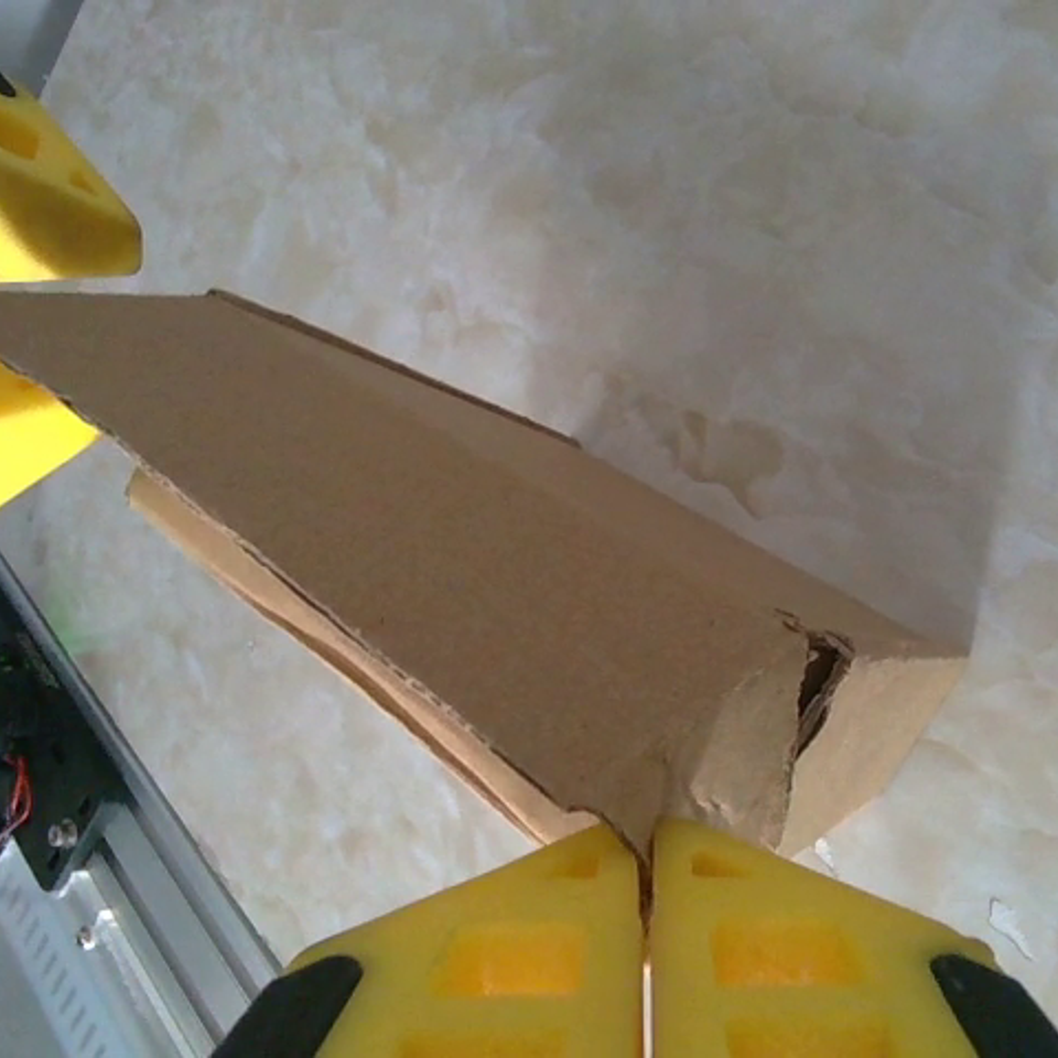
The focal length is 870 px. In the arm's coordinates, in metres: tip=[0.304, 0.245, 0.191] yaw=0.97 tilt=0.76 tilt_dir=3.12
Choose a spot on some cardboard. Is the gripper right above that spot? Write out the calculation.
Cardboard: at (594, 651)
Going straight down, the gripper lands at: (932, 749)
Error right in the image ~ -0.004 m
Error up in the image ~ 0.023 m
Image right, in the arm's axes = (cos(yaw), sin(yaw)) = (cos(0.97), sin(0.97)) = (0.565, 0.825)
Image up, in the arm's axes = (-sin(yaw), cos(yaw)) = (-0.825, 0.565)
Move = error right * image right + error up * image up = -0.004 * (0.565, 0.825) + 0.023 * (-0.825, 0.565) = (-0.021, 0.010) m
New position = tip + move = (0.304, 0.245) + (-0.021, 0.010) = (0.283, 0.255) m
Length of the move = sqrt((-0.021)**2 + 0.010**2) = 0.023 m
Lined up (within 0.02 m)? 0.023 >= 0.02, so no
